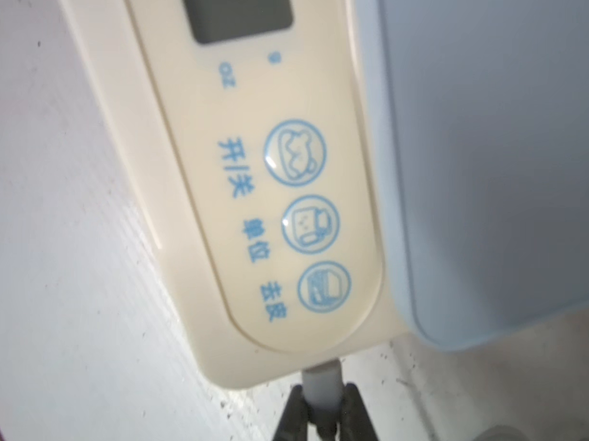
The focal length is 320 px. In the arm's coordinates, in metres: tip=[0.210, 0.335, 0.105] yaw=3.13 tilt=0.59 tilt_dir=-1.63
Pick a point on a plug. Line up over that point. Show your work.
Plug: at (322, 379)
Where the gripper would land: (323, 399)
Error right in the image: about -0.001 m
Error up in the image: about 0.011 m
Image right, in the arm's axes = (cos(yaw), sin(yaw)) = (cos(3.13), sin(3.13)) = (-1.000, 0.012)
Image up, in the arm's axes = (-sin(yaw), cos(yaw)) = (-0.012, -1.000)
Move = error right * image right + error up * image up = -0.001 * (-1.000, 0.012) + 0.011 * (-0.012, -1.000) = (0.001, -0.011) m
Target = tip + move = (0.210, 0.335) + (0.001, -0.011) = (0.211, 0.324) m
Length of the move = sqrt(0.001^2 + (-0.011)^2) = 0.011 m
Lined up before moving (within 0.02 m)? 0.011 < 0.02, so yes
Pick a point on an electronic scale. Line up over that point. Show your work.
Electronic scale: at (287, 190)
Where the gripper would land: (323, 399)
Error right in the image: about -0.009 m
Error up in the image: about 0.051 m
Image right, in the arm's axes = (cos(yaw), sin(yaw)) = (cos(3.13), sin(3.13)) = (-1.000, 0.012)
Image up, in the arm's axes = (-sin(yaw), cos(yaw)) = (-0.012, -1.000)
Move = error right * image right + error up * image up = -0.009 * (-1.000, 0.012) + 0.051 * (-0.012, -1.000) = (0.008, -0.051) m
Target = tip + move = (0.210, 0.335) + (0.008, -0.051) = (0.218, 0.284) m
Length of the move = sqrt(0.008^2 + (-0.051)^2) = 0.052 m
Lined up before moving (within 0.02 m)? 0.052 >= 0.02, so no
